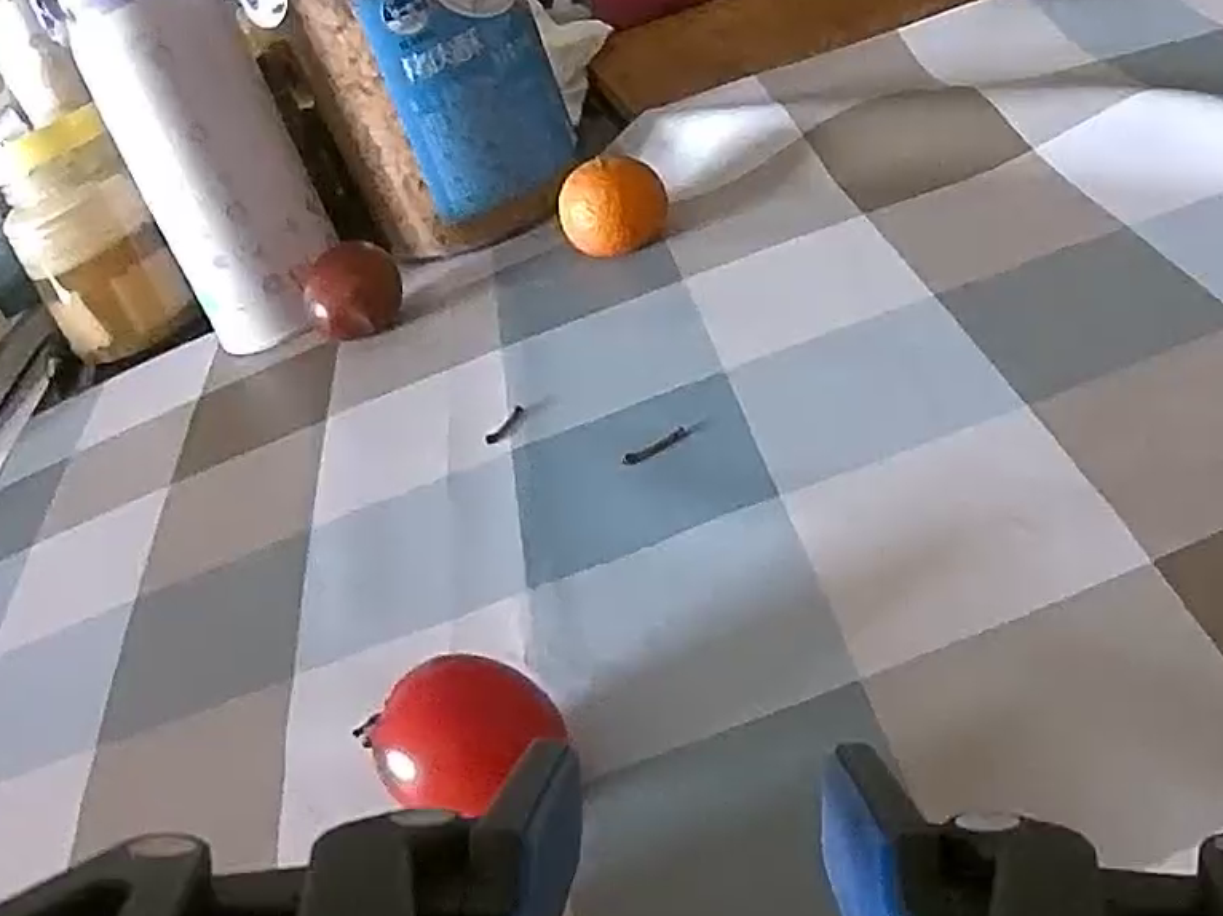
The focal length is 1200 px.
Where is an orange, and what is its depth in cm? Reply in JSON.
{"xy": [613, 205], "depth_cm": 40.6}
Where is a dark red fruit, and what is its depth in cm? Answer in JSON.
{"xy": [454, 723], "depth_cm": 21.5}
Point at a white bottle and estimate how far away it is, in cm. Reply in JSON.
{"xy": [171, 74], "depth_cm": 39.6}
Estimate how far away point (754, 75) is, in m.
0.482
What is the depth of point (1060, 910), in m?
0.077
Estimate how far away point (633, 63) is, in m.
0.550
